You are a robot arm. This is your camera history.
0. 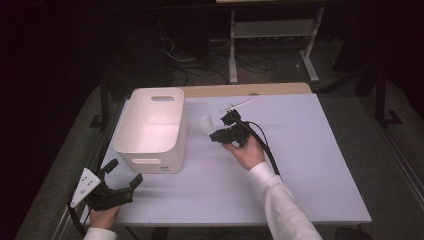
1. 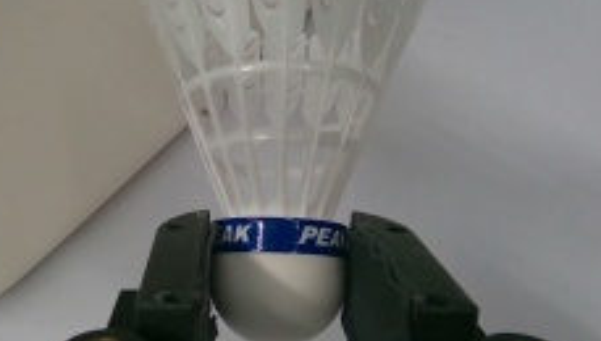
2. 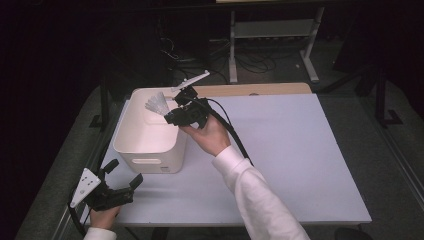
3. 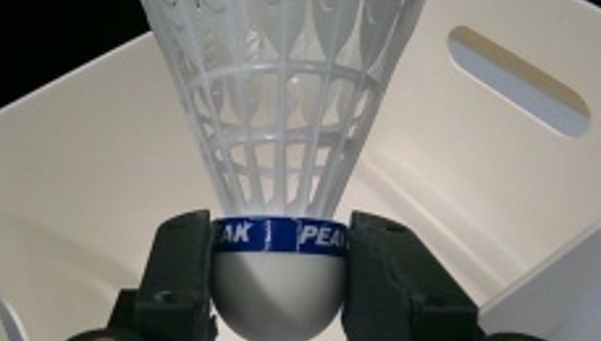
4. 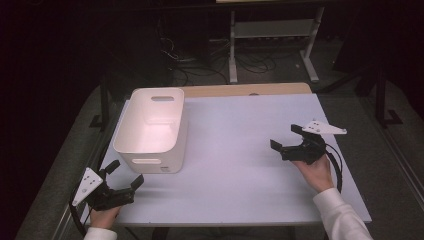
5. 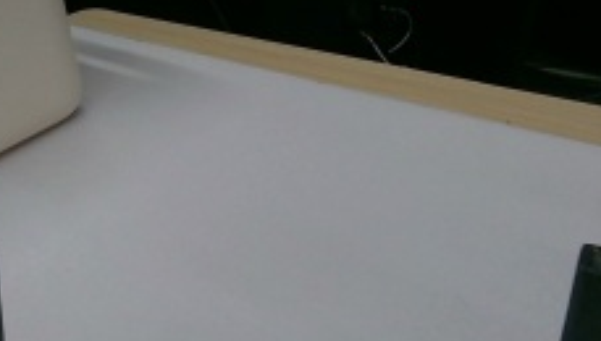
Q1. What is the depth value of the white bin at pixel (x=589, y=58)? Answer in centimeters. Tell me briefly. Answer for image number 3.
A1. Roughly 25.6 cm.

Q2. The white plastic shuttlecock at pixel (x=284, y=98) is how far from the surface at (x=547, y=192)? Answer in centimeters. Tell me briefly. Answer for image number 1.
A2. About 15.0 cm.

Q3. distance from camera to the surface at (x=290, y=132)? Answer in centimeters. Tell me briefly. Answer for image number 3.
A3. Close to 8.9 cm.

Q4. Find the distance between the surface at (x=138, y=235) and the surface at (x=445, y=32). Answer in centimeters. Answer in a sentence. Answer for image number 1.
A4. I'd say 15.0 cm.

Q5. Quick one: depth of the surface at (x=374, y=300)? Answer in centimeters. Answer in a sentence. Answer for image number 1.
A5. The camera is 8.6 cm from the surface at (x=374, y=300).

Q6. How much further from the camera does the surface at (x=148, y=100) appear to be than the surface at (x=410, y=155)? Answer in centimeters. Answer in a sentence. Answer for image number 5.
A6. That's about 7.3 cm.

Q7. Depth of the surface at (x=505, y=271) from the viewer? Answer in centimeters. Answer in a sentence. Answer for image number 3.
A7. I'd estimate 33.1 cm.

